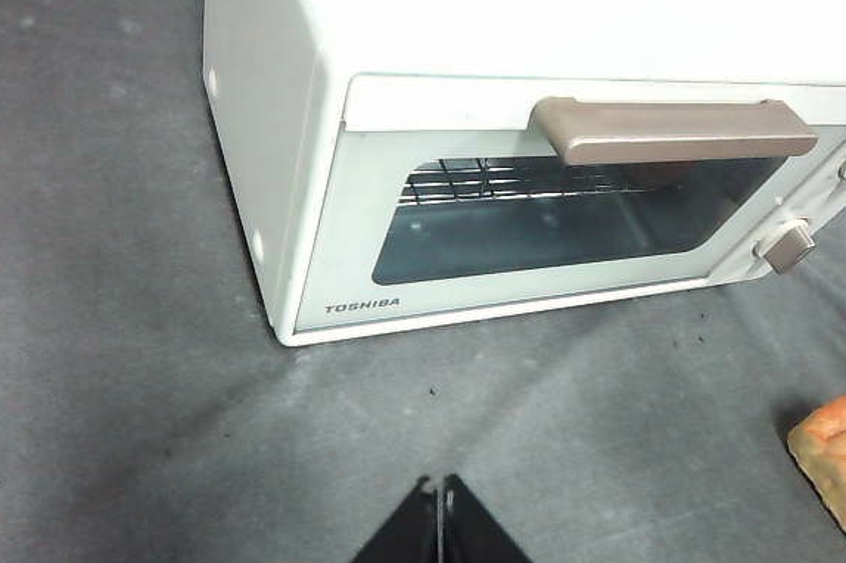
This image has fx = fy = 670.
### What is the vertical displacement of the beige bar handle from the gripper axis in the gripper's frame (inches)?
up: 2.2 inches

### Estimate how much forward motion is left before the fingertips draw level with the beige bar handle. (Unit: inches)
6.4 inches

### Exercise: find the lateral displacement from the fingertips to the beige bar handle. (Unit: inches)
right: 3.6 inches

